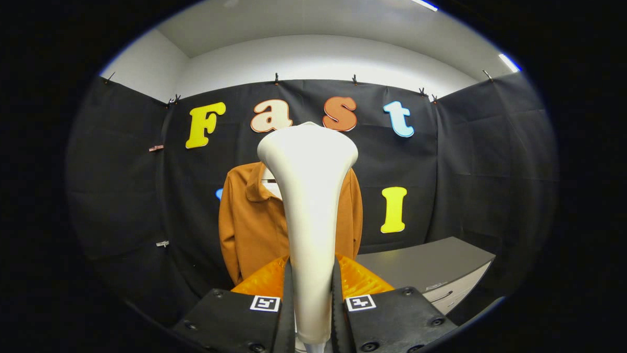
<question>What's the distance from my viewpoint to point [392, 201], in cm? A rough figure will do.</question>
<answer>89</answer>
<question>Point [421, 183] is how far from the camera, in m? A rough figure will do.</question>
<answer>0.89</answer>
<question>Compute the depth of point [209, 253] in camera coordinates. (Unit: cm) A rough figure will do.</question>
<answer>77</answer>
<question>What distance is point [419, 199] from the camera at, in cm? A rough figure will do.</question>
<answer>89</answer>
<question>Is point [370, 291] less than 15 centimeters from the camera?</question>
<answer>yes</answer>
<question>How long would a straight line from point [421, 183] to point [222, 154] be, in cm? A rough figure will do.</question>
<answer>116</answer>
